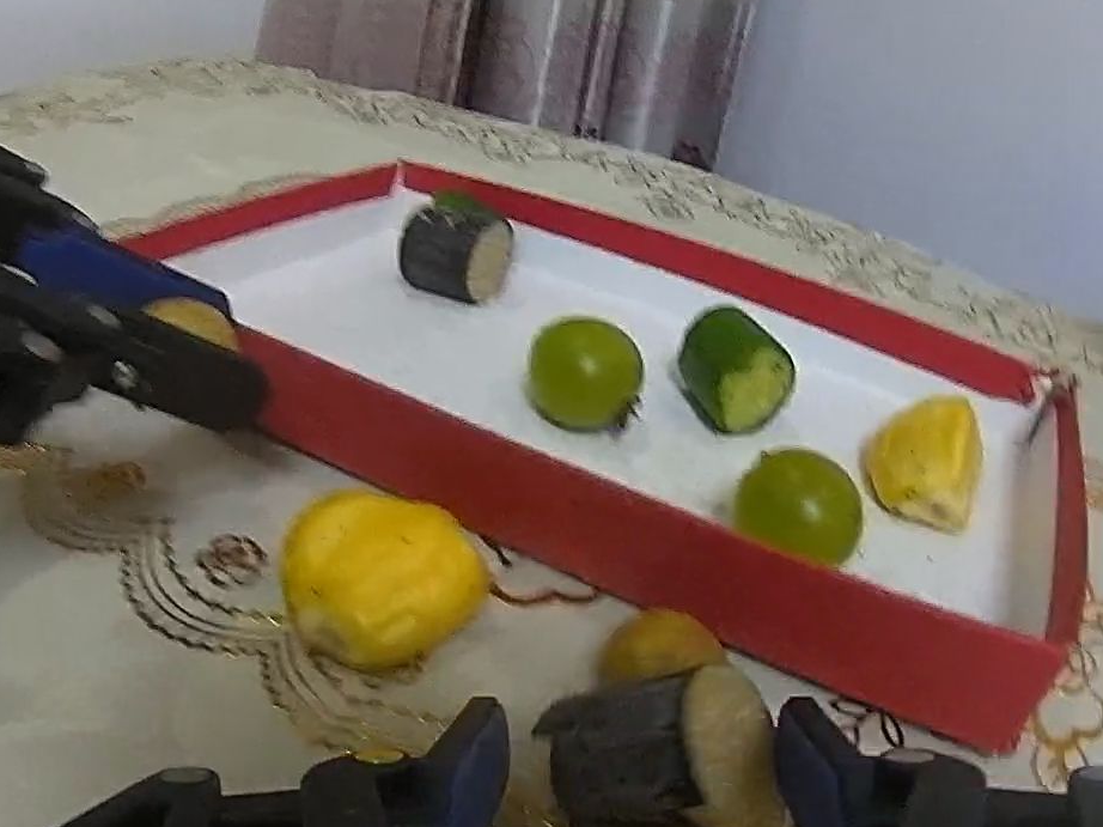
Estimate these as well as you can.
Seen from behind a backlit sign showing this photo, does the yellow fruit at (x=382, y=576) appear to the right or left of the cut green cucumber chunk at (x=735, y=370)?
Right

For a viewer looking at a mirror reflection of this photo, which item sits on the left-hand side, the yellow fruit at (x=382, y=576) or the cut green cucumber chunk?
The cut green cucumber chunk

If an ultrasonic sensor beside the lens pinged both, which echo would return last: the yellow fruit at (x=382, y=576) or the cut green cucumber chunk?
The cut green cucumber chunk

